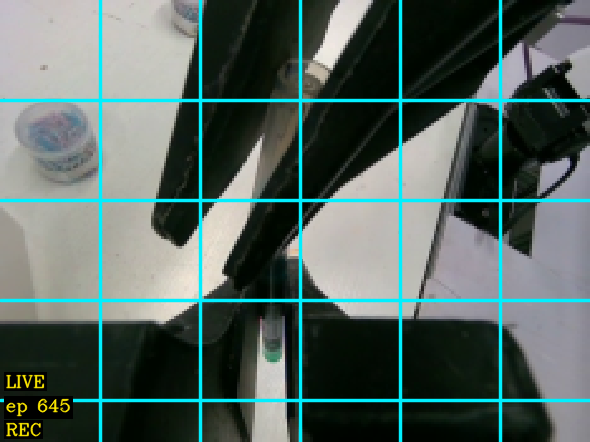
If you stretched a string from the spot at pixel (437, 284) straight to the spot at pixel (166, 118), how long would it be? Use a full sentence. The spot at pixel (437, 284) and the spot at pixel (166, 118) sit about 35.6 centimetres from each other.
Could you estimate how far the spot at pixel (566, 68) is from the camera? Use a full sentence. The spot at pixel (566, 68) is at a depth of 34.3 centimetres.
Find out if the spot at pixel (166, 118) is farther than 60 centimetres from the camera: Nope.
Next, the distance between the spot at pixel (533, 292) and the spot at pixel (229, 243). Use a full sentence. In the real scene, the spot at pixel (533, 292) and the spot at pixel (229, 243) are separated by 36.3 centimetres, point to point.
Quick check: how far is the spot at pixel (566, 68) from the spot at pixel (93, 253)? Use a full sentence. The 3D distance between the spot at pixel (566, 68) and the spot at pixel (93, 253) comes to 48.0 centimetres.
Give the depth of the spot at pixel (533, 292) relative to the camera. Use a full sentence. The spot at pixel (533, 292) is at a depth of 42.8 centimetres.
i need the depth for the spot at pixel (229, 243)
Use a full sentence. By my estimate, the spot at pixel (229, 243) is 36.7 centimetres from the camera.
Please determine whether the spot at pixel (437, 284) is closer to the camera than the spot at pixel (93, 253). Nope.
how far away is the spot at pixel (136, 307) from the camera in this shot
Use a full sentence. Seen from the camera, the spot at pixel (136, 307) lies at a depth of 32.4 centimetres.
